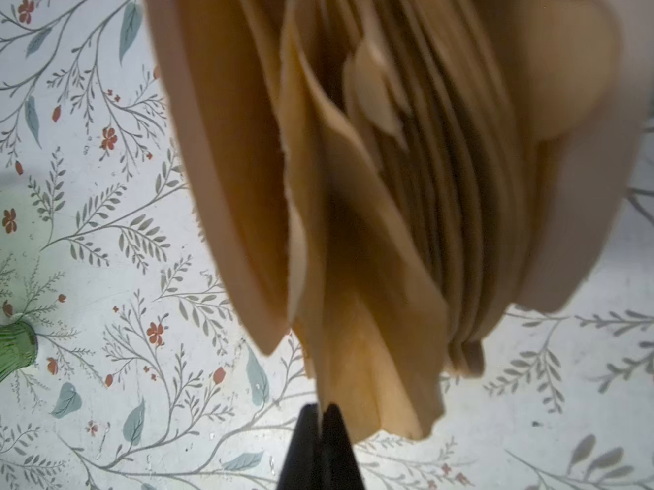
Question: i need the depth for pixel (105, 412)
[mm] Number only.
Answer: 217

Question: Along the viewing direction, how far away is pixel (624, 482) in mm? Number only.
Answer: 132

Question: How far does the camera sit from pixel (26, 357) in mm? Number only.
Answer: 230

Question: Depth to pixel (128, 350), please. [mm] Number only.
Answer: 207

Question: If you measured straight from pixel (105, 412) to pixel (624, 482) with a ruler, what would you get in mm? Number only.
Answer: 273

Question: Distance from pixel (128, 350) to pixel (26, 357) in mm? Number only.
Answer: 89

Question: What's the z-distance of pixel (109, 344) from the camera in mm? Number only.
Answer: 212

